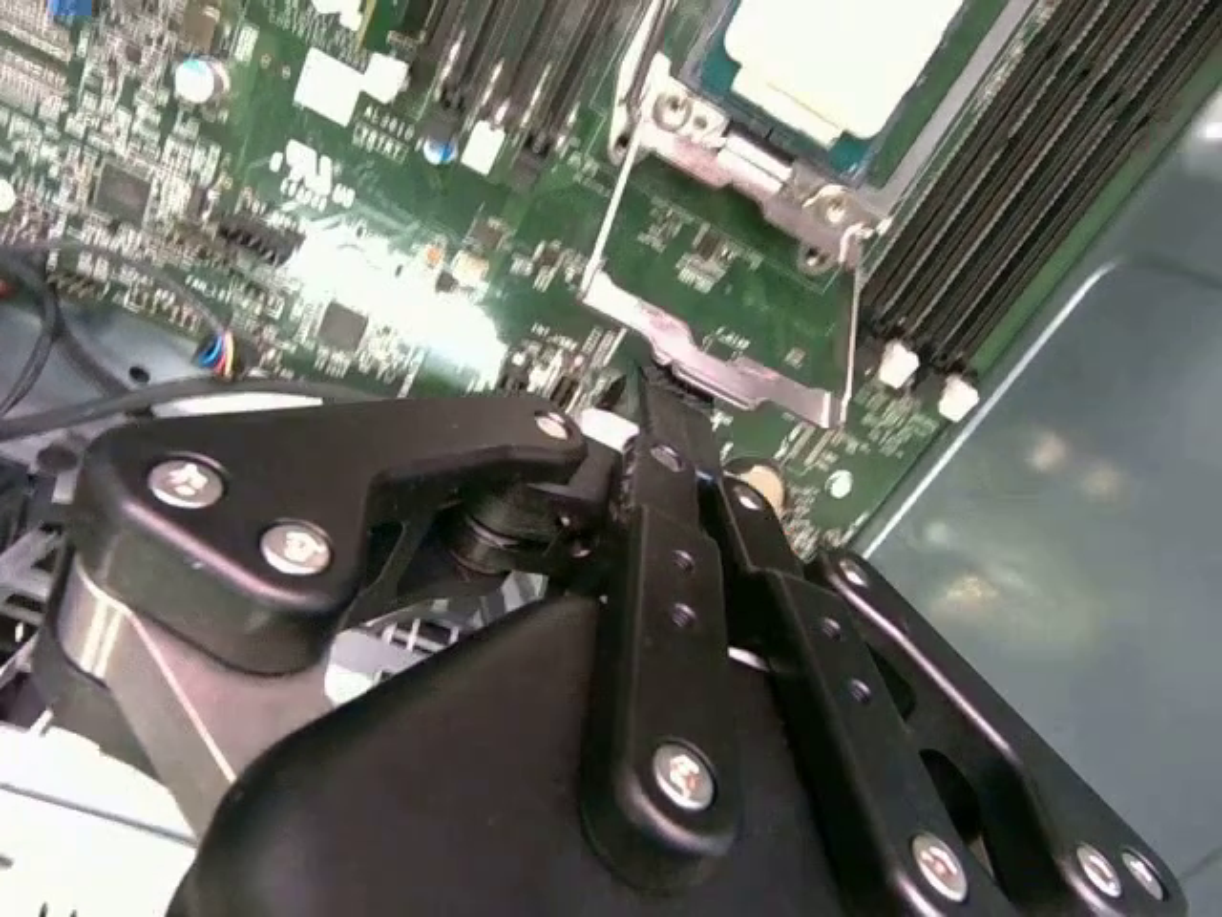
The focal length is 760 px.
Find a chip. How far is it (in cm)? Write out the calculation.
Location: (121, 191)
Edge pixels: (95, 185), (148, 202)
Size in pixels = √((148 - 95)² + (202 - 185)²) = 56 px
Real size ≈ 1.3 cm
Depth = focal length × real size / size in pixels = 760 × 1.3 / 56 = 17.6 cm
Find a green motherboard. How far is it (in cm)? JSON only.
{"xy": [281, 172], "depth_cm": 18.1}
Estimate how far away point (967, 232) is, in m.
0.192
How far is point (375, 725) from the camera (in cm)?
6.1
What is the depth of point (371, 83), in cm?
15.5
